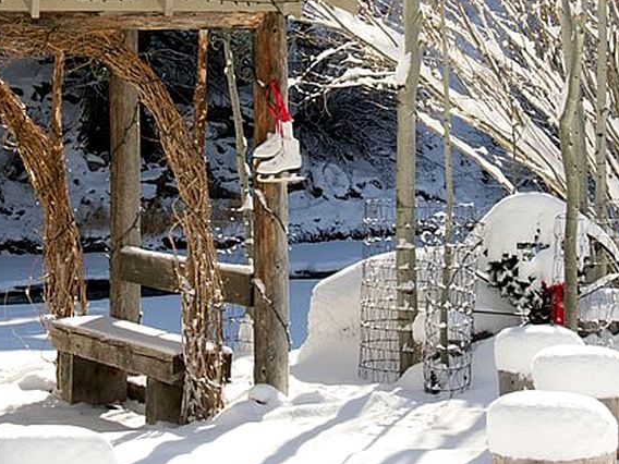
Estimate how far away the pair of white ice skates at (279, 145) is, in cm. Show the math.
Endpoints: (280, 123), (280, 181)
Real span ≈ 27.3 cm
Span in the image = 181 - 123 = 58 px
Focal length ≈ 1620 px
Distance from the camera = focal length * real span / span in the image = 1620 * 27.3 / 58 = 762.5 cm
